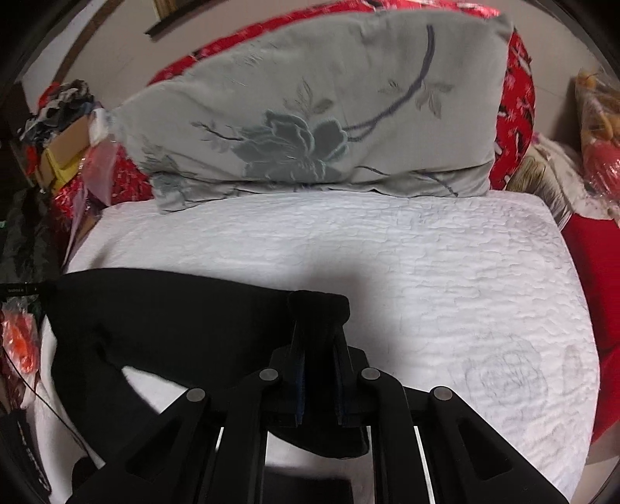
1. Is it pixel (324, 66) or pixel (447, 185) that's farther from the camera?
Pixel (447, 185) is farther.
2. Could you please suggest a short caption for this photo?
Gripper handling dark clothing on a bed
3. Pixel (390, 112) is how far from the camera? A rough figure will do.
Somewhere near 0.21 meters.
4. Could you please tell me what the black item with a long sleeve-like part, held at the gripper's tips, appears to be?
A black garment
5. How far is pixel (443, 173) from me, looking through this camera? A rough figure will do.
Roughly 0.27 meters from the viewpoint.
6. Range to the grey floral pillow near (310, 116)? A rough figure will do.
0.24 meters.
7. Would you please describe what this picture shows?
A black gripper is at a dark piece of clothing on a white quilted surface, with a grey floral pillow behind it and assorted bags and belongings around the edges.
